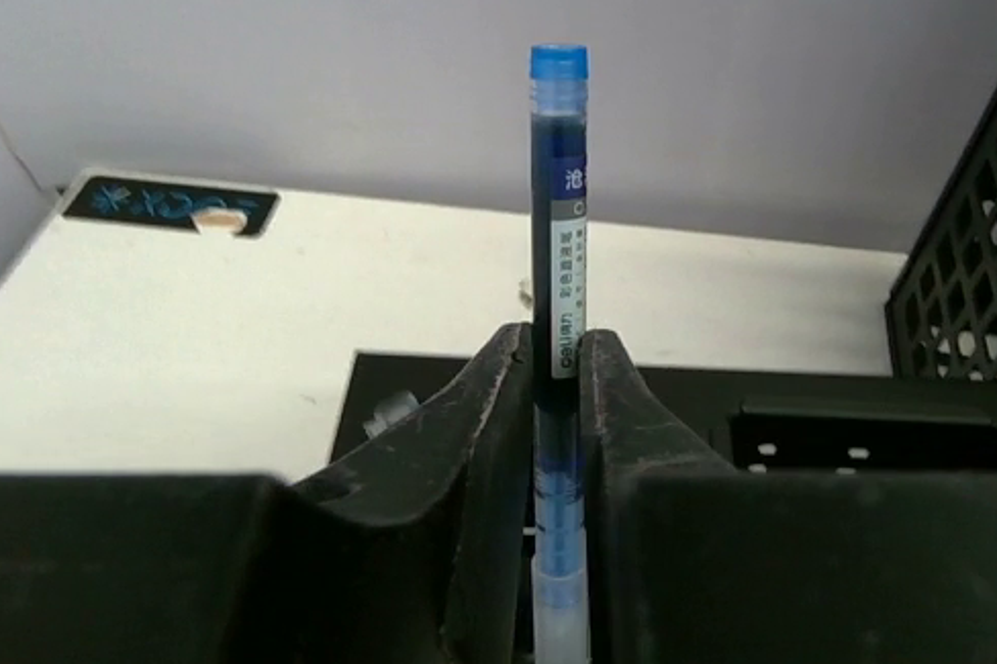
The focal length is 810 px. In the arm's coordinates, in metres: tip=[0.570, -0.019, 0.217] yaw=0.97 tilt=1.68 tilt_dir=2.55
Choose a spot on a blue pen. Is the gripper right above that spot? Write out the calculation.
Blue pen: at (558, 66)
Spot straight below the gripper: (558, 347)
Error right in the picture ≈ -0.002 m
Error up in the picture ≈ 0.018 m
Picture right, in the arm's axes = (cos(yaw), sin(yaw)) = (cos(0.97), sin(0.97)) = (0.565, 0.825)
Picture up, in the arm's axes = (-sin(yaw), cos(yaw)) = (-0.825, 0.565)
Move = error right × picture right + error up × picture up = -0.002 × (0.565, 0.825) + 0.018 × (-0.825, 0.565) = (-0.016, 0.009) m
Target = tip + move = (0.570, -0.019) + (-0.016, 0.009) = (0.554, -0.010) m
Distance to move = √((-0.016)² + 0.009²) = 0.018 m
Lined up (within 0.02 m)? 0.018 < 0.02, so yes
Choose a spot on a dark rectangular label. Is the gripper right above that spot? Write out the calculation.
Dark rectangular label: at (105, 199)
Spot straight below the gripper: (558, 347)
Error right in the picture ≈ -0.250 m
Error up in the picture ≈ 0.236 m
Picture right, in the arm's axes = (cos(yaw), sin(yaw)) = (cos(0.97), sin(0.97)) = (0.565, 0.825)
Picture up, in the arm's axes = (-sin(yaw), cos(yaw)) = (-0.825, 0.565)
Move = error right × picture right + error up × picture up = -0.250 × (0.565, 0.825) + 0.236 × (-0.825, 0.565) = (-0.336, -0.073) m
Target = tip + move = (0.570, -0.019) + (-0.336, -0.073) = (0.234, -0.092) m
Distance to move = √((-0.336)² + (-0.073)²) = 0.344 m
Lined up (within 0.02 m)? 0.344 ≥ 0.02, so no
